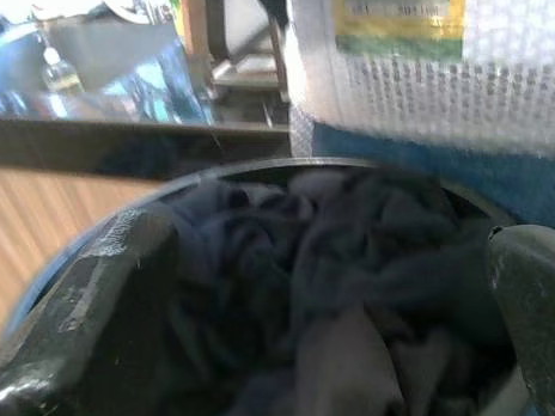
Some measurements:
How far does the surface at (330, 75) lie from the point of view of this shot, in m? I'd say 0.351 meters.
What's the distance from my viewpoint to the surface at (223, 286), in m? 0.270 meters from the camera.
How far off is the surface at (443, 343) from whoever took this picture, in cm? Approximately 21.8 centimeters.
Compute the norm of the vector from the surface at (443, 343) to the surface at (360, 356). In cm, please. Best guess: 4.4 centimeters.
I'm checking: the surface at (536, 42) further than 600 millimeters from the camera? no
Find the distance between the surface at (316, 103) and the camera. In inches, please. It's roughly 15.3 inches from the lens.
